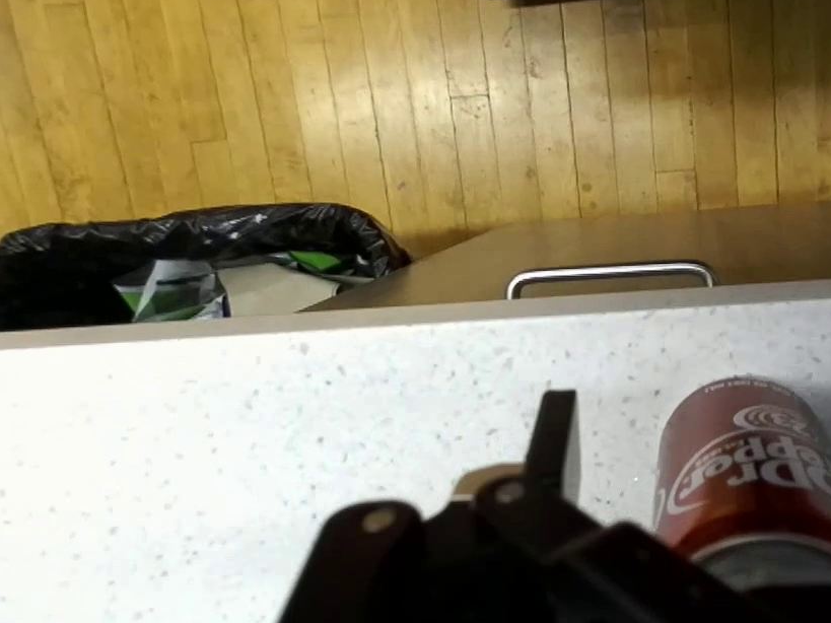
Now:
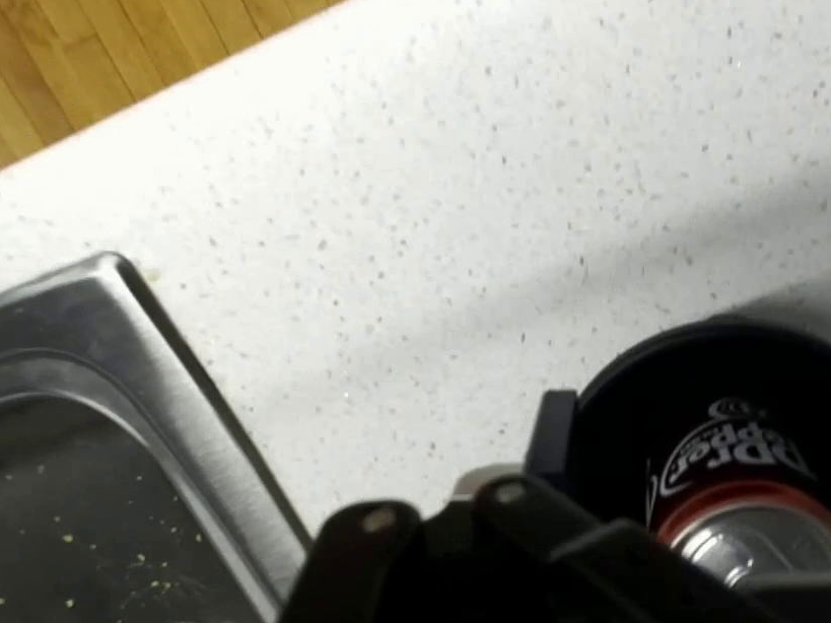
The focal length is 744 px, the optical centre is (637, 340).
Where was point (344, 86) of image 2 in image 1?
[137, 400]
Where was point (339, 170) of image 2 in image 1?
[112, 467]
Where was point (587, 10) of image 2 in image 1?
[391, 413]
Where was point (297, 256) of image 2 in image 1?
[47, 526]
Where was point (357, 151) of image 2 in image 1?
[135, 457]
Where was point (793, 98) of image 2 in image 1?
hidden
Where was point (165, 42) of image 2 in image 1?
[137, 32]
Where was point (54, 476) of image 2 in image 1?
out of view
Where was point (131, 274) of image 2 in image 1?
out of view
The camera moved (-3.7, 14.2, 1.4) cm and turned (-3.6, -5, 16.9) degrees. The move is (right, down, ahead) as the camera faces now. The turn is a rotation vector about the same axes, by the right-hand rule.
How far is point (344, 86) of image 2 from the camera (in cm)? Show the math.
In image 1: (137, 400)
Lens distortion: small
Corrected for the turn = (137, 400) rotated by (3.6, 5, -16.9) degrees = (259, 477)
Parallax in y = 477 − 86 = 391 px
Pixels from centre = 477 − 340 = 137 px
Depth = (focal length × move down − pixels from centre × move ahead) / parallax = (744 × 14.2 − 137 × 1.4) / 391 = (10564.8 − 191.8) / 391 = 10373 / 391 = 26.5 cm
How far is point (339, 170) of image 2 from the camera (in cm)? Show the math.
In image 1: (112, 467)
Lens distortion: small
Corrected for the turn = (112, 467) rotated by (3.6, 5, -16.9) degrees = (257, 543)
Parallax in y = 543 − 170 = 373 px
Pixels from centre = 543 − 340 = 203 px
Depth = (focal length × move down − pixels from centre × move ahead) / parallax = (744 × 14.2 − 203 × 1.4) / 373 = (10564.8 − 284.2) / 373 = 10280.6 / 373 = 27.6 cm
